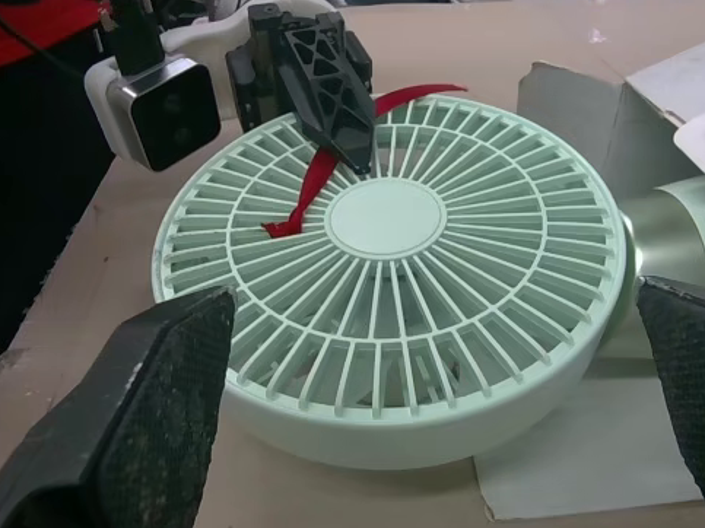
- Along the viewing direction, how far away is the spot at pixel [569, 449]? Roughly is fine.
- ~18 centimetres
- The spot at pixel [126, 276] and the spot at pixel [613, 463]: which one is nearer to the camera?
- The spot at pixel [613, 463]
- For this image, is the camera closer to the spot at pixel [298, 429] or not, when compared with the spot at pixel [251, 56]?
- Yes
